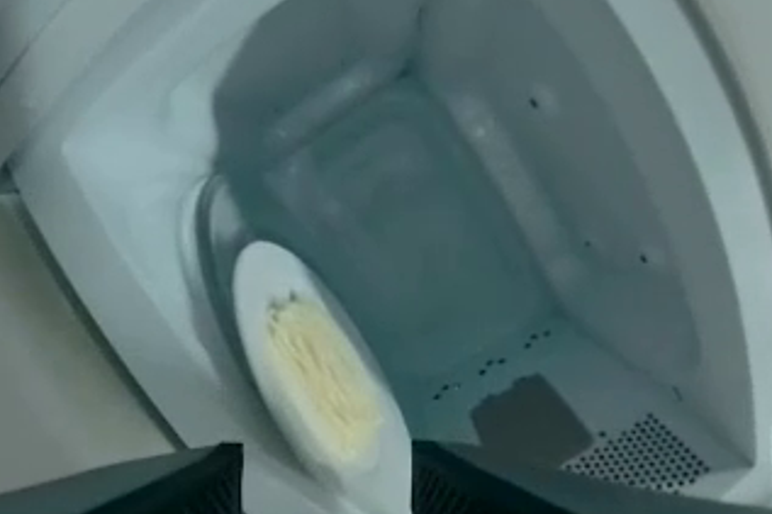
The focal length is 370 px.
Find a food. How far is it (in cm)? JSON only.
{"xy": [322, 371], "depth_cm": 17.4}
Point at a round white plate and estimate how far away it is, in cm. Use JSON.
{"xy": [269, 274], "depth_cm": 18.1}
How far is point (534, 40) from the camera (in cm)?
13.2
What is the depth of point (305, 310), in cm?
19.4
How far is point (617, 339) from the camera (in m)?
0.231
